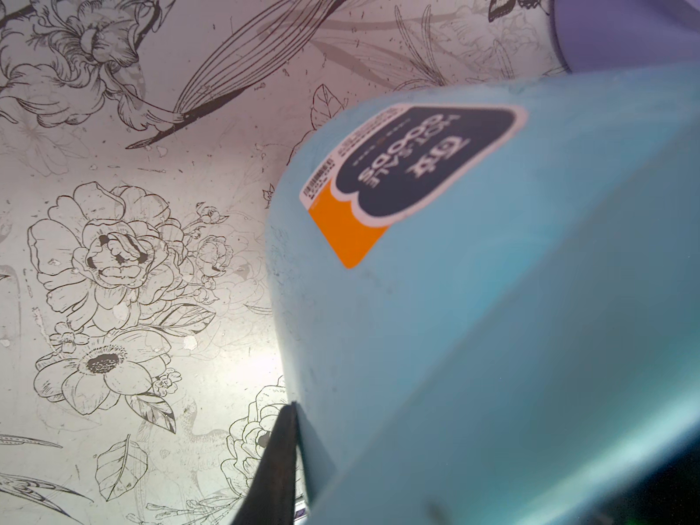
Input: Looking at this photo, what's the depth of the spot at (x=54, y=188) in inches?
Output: 7.2
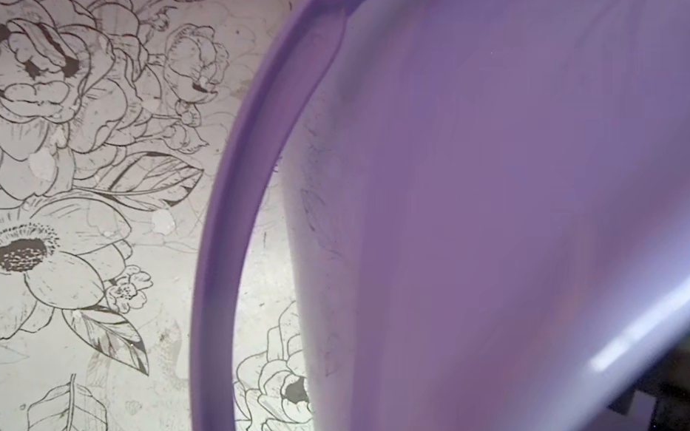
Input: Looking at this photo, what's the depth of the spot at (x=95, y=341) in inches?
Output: 9.9
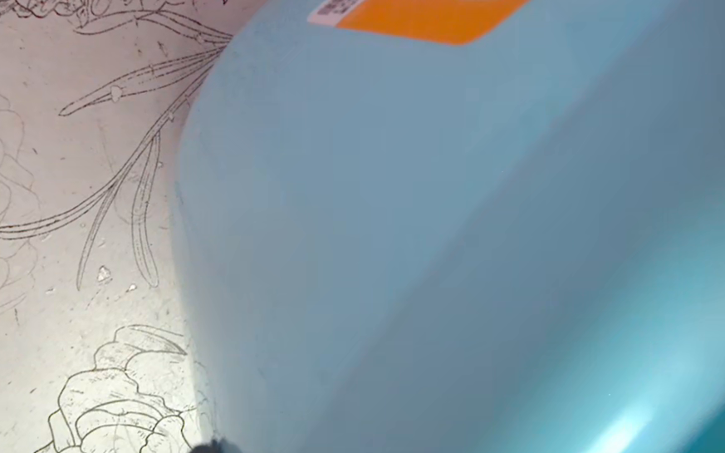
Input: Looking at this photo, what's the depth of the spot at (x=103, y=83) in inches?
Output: 8.3
